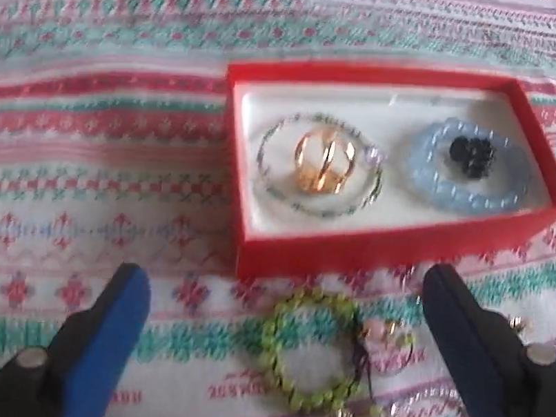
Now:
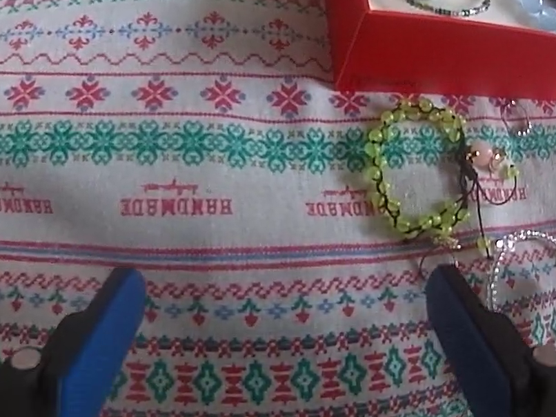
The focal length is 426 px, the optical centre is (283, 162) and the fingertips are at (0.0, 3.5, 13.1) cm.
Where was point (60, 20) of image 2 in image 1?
out of view
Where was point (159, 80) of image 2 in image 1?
[77, 279]
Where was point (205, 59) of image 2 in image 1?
[115, 259]
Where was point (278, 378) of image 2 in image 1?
out of view
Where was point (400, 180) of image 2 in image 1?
[295, 361]
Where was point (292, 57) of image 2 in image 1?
[193, 254]
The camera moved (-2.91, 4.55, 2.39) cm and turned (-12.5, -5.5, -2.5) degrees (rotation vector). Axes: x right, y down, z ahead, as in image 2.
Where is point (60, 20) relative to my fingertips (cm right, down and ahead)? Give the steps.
Match in image 1: out of view, so can't triangulate
Depth ≈ 17.0 cm
Right of the camera ≈ -10.3 cm
Down from the camera ≈ -6.6 cm
Offset = (right, down, depth) − fingertips = (-10.3, -6.6, 17.0) − (0.0, 3.5, 13.1) = (-10.3, -10.1, 3.9) cm
Between the fingers? no
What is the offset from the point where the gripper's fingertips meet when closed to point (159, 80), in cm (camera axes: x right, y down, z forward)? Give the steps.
Match in image 1: (77, 279)
Lens distortion: too large to triangulate
Depth ≈ 17.4 cm
Right of the camera ≈ -5.3 cm
Down from the camera ≈ -3.5 cm
Offset = (right, down, depth) − fingertips = (-5.3, -3.5, 17.4) − (0.0, 3.5, 13.1) = (-5.3, -7.0, 4.3) cm
Between the fingers? no
